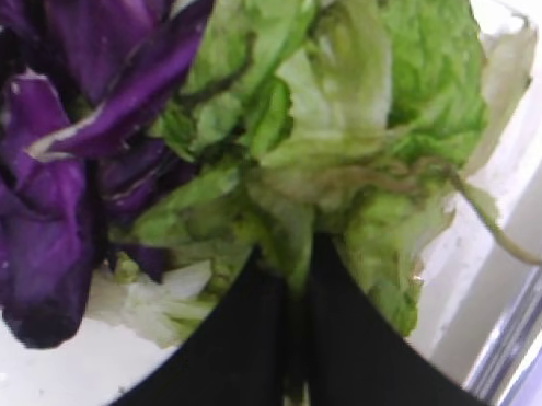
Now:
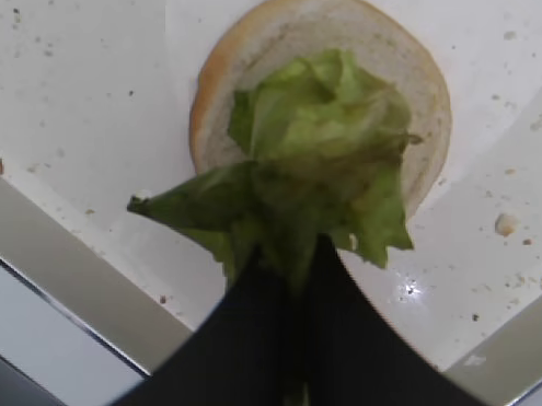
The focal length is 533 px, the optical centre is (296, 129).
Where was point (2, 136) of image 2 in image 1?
out of view
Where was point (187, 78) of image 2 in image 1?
out of view
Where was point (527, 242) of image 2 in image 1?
out of view
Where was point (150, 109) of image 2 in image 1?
out of view
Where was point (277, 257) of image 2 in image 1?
on the gripper
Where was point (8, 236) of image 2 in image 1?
out of view
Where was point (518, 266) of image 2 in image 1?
out of view
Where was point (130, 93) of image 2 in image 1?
out of view
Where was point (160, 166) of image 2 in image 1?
out of view
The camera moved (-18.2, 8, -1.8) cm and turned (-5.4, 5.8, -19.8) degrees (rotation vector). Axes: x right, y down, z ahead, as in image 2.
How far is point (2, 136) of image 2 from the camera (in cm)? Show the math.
In image 1: out of view, so can't triangulate
Depth: about 20.3 cm
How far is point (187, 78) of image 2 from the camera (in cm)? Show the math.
In image 1: out of view, so can't triangulate
Depth: about 19.5 cm
